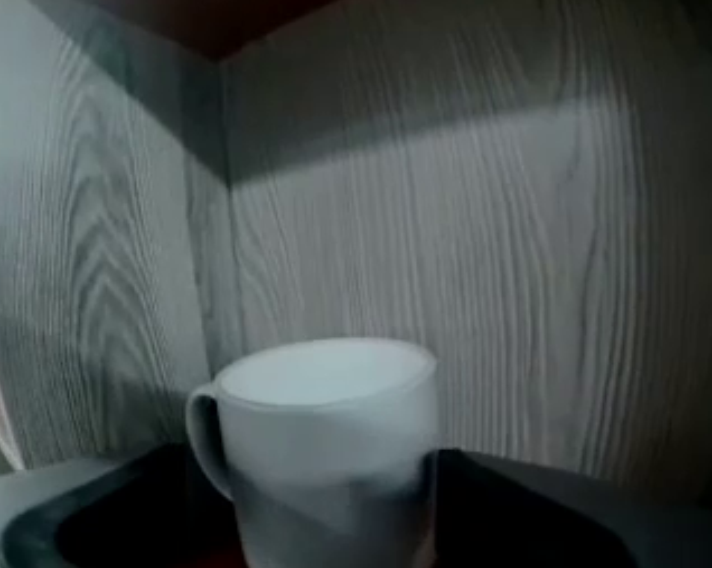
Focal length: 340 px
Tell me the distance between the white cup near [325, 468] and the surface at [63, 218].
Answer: 0.132 m.
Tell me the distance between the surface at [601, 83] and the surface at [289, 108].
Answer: 0.145 m.
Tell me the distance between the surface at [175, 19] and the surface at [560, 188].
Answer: 0.200 m.
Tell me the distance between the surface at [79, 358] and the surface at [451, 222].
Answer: 0.163 m.
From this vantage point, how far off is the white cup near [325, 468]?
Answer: 0.064 m.
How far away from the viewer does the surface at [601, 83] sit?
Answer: 0.109 m.
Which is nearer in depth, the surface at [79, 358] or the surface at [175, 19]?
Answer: The surface at [79, 358].
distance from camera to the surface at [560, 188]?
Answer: 0.122 m.
